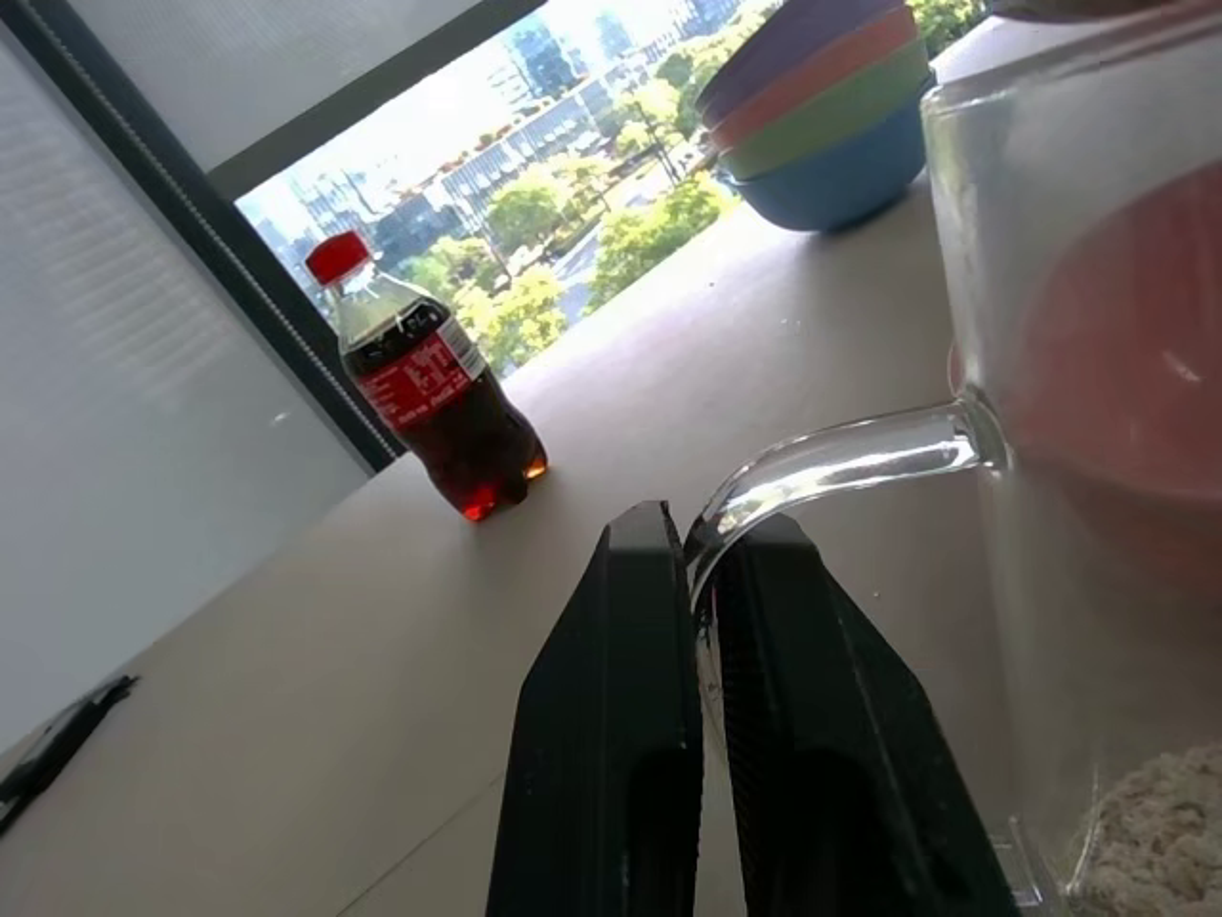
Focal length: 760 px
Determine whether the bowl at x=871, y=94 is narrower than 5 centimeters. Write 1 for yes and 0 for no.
1
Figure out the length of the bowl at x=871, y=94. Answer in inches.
4.6 inches
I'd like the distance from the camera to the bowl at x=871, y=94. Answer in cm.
38.6 centimeters
